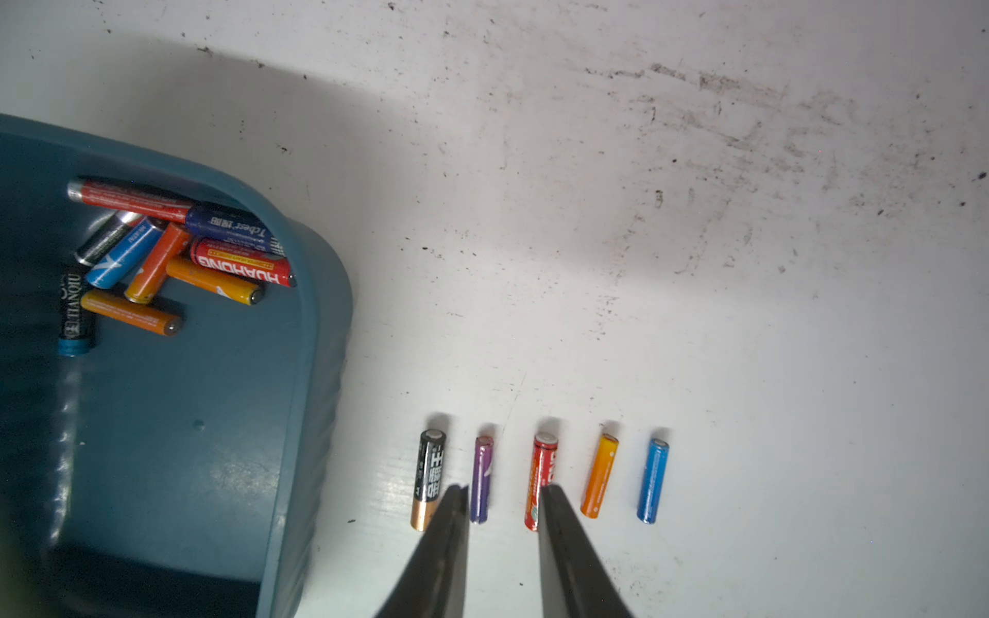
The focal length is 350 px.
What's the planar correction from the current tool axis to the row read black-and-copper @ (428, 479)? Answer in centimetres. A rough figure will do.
It's 4 cm to the left and 7 cm down.
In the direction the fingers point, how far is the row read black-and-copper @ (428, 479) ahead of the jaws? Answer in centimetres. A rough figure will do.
Still 6 cm.
